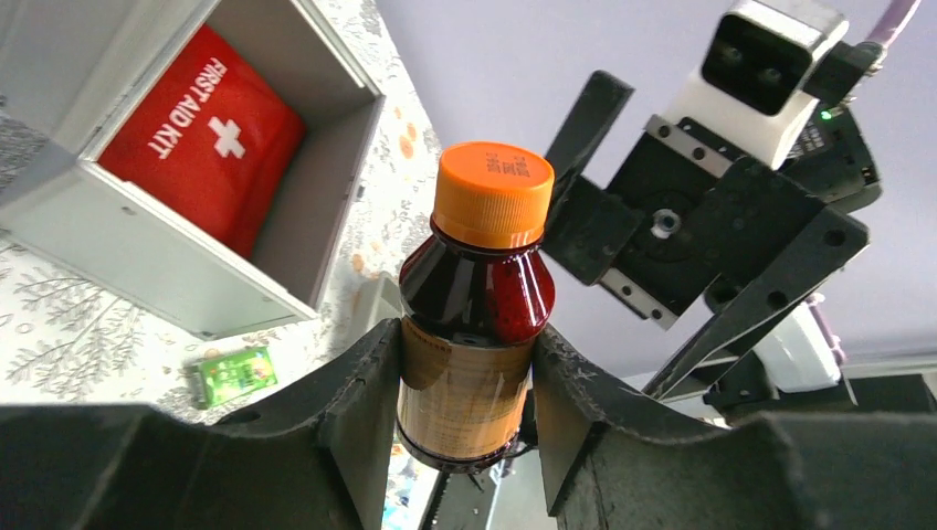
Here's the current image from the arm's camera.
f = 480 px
What's the actual width across the orange-capped brown bottle, in cm? Digits only. Answer: 3.9
quick check: the red fabric or the orange-capped brown bottle closer to cam? Answer: orange-capped brown bottle
